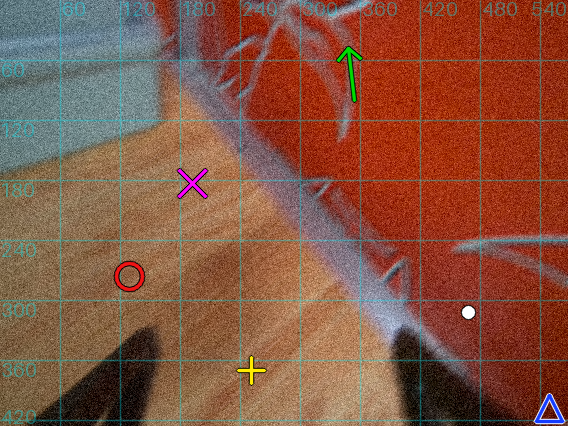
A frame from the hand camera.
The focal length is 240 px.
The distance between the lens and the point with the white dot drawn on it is 25.6 centimeters.
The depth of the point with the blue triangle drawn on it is 23.6 centimeters.
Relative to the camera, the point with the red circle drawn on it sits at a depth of 22.1 centimeters.
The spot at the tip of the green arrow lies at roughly 23.5 centimeters from the camera.
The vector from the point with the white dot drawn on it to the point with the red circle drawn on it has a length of 34.2 centimeters.
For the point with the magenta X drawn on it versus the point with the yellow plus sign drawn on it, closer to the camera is the point with the yellow plus sign drawn on it.
